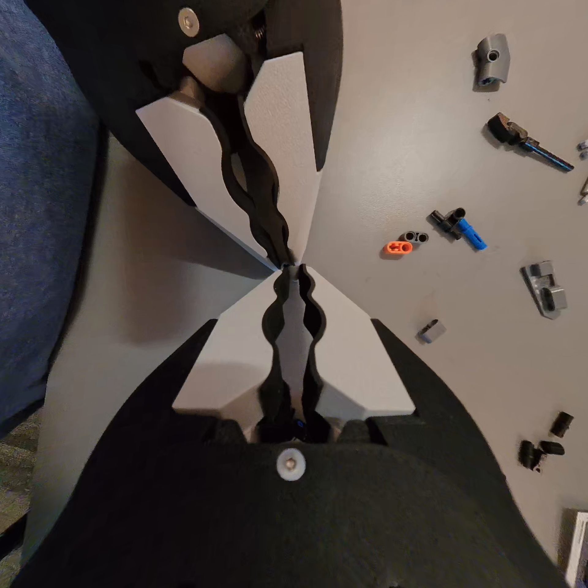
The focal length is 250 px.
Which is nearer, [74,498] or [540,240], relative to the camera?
[74,498]

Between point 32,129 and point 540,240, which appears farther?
point 540,240

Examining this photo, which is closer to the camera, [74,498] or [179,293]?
[74,498]

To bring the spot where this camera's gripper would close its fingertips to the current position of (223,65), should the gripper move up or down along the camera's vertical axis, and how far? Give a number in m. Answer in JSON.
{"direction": "up", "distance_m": 0.078}

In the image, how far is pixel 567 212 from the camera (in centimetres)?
15.6

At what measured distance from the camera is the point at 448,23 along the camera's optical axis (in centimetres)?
15.4

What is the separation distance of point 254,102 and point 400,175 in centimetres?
10.9

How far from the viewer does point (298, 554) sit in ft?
0.128

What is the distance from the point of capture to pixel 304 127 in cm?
9.9

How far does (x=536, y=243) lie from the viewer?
158mm

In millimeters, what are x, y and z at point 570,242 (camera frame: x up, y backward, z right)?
(33, -156, 176)

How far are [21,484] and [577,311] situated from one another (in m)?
1.736

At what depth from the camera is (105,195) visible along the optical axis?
0.172 m

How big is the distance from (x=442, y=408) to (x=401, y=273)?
0.114 metres

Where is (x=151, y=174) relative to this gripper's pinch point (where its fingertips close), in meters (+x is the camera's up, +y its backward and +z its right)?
(0.067, -0.017, -0.099)

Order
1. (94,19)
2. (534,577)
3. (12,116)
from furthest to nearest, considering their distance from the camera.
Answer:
(12,116), (94,19), (534,577)

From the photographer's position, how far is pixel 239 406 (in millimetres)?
65

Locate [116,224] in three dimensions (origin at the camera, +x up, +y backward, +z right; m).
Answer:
(0.049, -0.173, -0.124)

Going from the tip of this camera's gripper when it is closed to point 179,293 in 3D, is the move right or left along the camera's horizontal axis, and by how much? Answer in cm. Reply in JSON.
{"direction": "left", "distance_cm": 8.1}

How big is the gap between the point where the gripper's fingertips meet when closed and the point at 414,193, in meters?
0.094

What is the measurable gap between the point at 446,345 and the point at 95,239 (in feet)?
0.829

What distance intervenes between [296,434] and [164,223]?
0.557 ft

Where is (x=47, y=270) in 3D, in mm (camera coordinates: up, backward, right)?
(13, -140, -140)

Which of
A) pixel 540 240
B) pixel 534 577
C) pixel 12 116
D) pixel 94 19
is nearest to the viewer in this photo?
pixel 534 577

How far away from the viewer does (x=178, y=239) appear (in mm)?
171

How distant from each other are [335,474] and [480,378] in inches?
6.51

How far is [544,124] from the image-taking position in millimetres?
154
